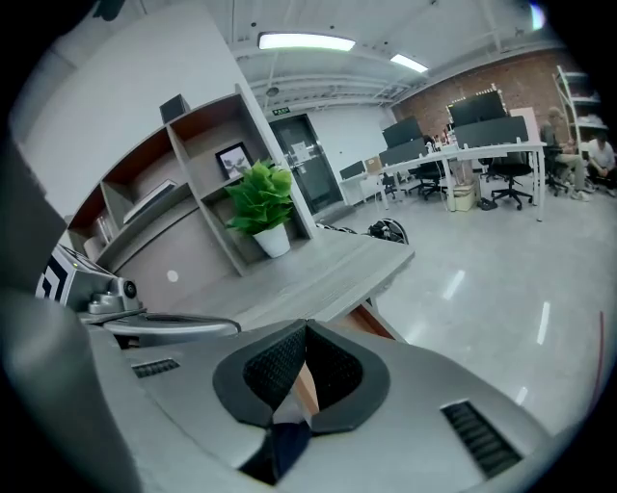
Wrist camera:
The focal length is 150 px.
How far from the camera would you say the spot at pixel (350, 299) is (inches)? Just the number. 7.1
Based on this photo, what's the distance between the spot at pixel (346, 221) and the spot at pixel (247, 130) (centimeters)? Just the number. 255.9
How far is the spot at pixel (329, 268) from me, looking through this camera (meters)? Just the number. 0.276
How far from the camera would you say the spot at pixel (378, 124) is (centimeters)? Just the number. 325.9
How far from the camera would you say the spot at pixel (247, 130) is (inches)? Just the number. 17.0
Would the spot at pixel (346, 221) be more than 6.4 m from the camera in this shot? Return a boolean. False
